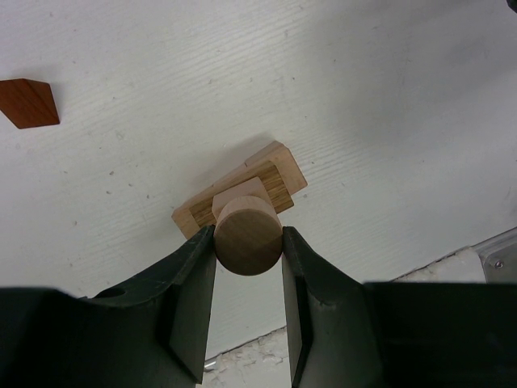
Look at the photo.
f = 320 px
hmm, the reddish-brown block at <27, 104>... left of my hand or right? left
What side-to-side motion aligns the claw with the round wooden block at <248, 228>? 0.002 meters right
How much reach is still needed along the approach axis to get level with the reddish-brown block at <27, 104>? 0.105 meters
